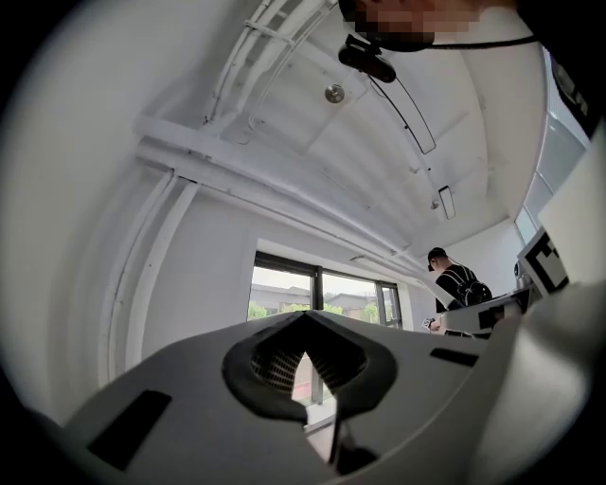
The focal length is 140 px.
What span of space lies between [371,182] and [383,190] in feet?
1.132

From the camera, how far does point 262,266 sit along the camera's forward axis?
60.40 inches

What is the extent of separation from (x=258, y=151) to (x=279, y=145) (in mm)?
398

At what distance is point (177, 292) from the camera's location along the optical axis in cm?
75.2

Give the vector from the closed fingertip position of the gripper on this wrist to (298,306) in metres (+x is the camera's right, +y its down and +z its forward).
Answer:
(-0.071, 0.743, 1.551)

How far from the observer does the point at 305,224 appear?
57.33 inches

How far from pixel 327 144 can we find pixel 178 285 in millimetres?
2380

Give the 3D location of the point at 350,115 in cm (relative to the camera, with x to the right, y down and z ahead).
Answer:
(61.6, -166.3, 146.6)

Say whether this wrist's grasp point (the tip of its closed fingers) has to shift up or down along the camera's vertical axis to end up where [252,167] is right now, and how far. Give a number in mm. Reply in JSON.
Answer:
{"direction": "up", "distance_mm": 555}

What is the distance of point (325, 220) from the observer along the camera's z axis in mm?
1380

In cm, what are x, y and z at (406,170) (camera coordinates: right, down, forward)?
(179.7, -125.2, 203.5)

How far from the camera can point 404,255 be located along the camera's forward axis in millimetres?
2094

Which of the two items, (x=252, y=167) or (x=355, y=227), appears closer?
(x=252, y=167)

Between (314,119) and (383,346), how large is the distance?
2.262 meters

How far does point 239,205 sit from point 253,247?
0.414 m

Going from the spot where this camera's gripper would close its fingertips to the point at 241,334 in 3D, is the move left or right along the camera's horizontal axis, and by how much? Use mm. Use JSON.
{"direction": "left", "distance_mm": 43}

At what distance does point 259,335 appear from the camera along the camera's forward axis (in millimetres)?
70

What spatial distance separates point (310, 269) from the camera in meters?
1.828

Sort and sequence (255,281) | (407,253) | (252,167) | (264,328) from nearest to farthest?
(264,328), (252,167), (255,281), (407,253)

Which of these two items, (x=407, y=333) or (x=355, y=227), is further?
(x=355, y=227)

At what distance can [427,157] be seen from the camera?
174.9 cm

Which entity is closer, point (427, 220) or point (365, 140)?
point (365, 140)

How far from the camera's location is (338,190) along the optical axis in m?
2.260

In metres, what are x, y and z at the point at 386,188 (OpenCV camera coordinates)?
(1.595, -1.013, 2.442)

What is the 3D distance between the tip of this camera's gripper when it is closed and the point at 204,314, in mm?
1091

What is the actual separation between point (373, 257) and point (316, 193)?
1600 mm

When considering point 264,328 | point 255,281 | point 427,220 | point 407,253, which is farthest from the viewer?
point 427,220
